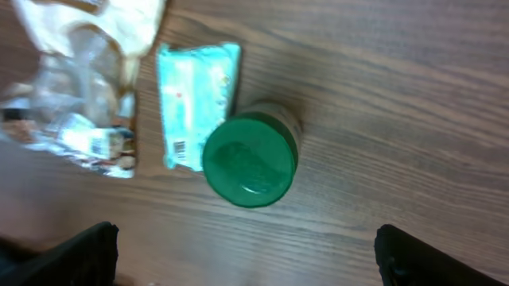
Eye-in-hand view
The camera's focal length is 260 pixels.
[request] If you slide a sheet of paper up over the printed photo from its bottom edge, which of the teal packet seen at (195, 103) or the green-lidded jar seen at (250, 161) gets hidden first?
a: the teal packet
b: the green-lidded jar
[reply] b
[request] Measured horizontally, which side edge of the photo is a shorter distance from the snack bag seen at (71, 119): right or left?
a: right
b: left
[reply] b
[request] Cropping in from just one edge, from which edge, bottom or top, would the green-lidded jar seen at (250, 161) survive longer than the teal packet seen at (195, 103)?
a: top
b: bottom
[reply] a
